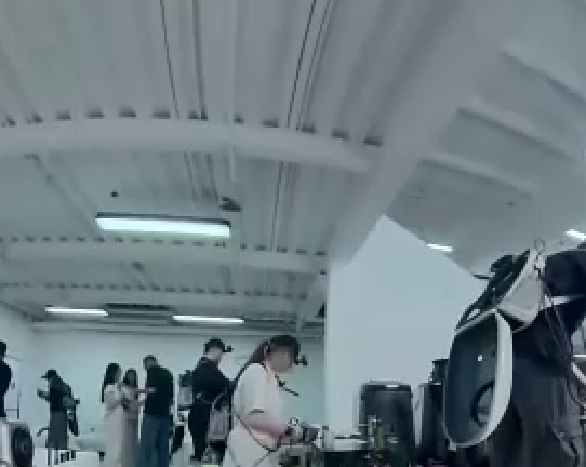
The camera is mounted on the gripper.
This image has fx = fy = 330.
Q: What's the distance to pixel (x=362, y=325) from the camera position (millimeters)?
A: Around 3431mm
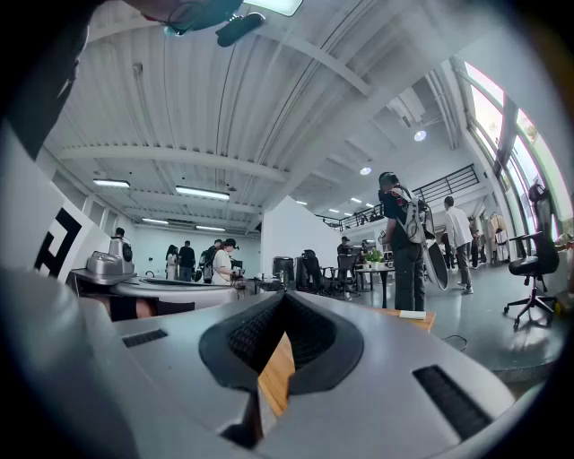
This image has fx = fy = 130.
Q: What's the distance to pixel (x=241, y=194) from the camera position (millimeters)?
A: Around 3281mm
